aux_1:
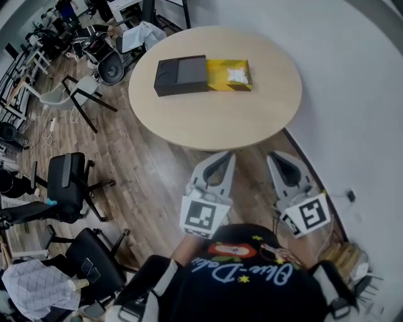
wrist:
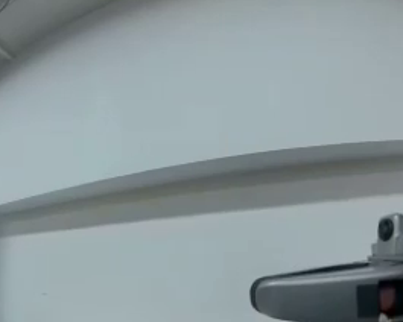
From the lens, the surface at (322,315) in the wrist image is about 10.4 cm away.
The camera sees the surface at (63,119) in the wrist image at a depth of 114.7 cm.
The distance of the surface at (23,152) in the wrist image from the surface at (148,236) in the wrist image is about 91.3 cm.
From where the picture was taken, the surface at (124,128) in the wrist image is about 101.7 cm away.
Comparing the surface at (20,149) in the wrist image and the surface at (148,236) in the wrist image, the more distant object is the surface at (20,149) in the wrist image.
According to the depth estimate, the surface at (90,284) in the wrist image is 83.8 cm from the camera.
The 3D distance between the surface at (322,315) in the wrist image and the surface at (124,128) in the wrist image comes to 102.9 cm.
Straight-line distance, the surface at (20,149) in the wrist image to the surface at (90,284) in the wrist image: 92.1 cm.
